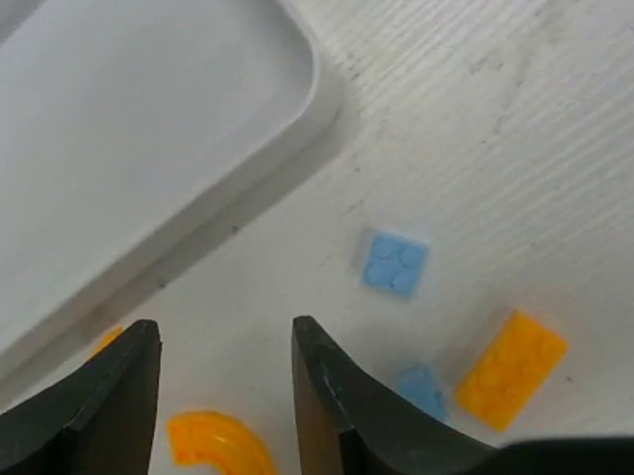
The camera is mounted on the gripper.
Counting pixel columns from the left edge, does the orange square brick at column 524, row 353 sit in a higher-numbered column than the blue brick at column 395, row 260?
Yes
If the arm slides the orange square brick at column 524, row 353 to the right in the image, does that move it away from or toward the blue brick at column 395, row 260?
Away from
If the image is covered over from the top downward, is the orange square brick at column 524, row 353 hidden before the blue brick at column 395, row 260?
No
